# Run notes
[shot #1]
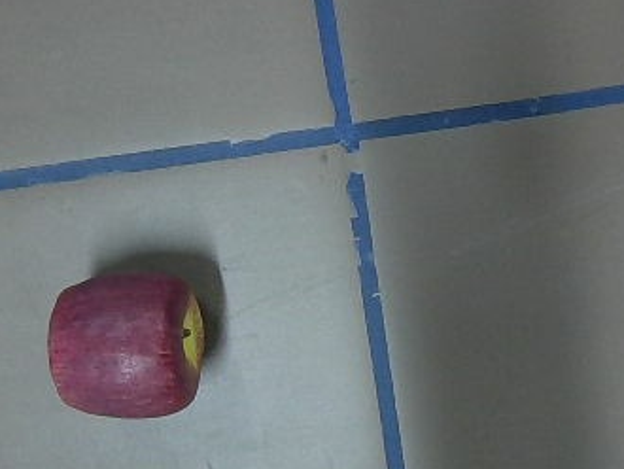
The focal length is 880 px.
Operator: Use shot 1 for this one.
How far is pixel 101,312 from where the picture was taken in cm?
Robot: 43.9 cm
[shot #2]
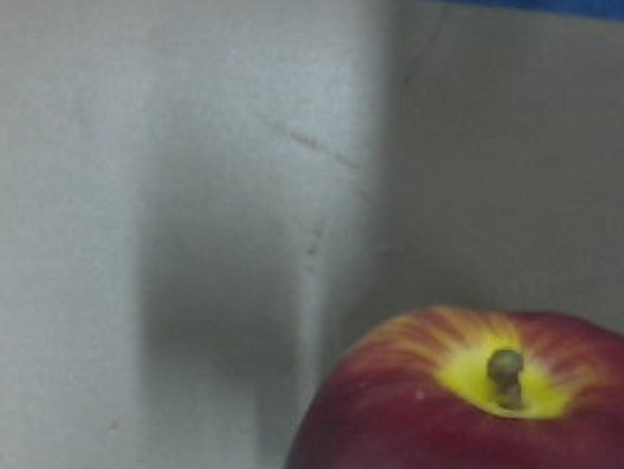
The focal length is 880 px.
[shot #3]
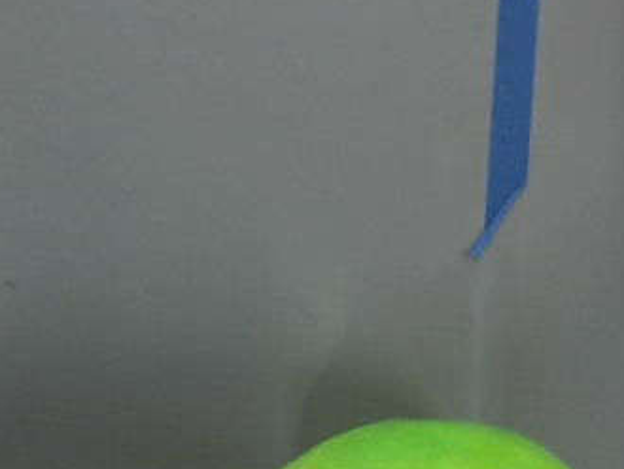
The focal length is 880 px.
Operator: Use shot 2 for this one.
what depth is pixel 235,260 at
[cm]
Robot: 18.0 cm
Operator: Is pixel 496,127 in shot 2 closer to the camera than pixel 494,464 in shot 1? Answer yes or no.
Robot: yes
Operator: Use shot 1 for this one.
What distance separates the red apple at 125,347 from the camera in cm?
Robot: 43.4 cm
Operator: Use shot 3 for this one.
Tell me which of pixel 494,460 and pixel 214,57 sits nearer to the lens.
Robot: pixel 494,460
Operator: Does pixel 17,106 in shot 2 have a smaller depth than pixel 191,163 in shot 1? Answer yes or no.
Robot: yes
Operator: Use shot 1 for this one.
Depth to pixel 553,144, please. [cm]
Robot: 47.5 cm
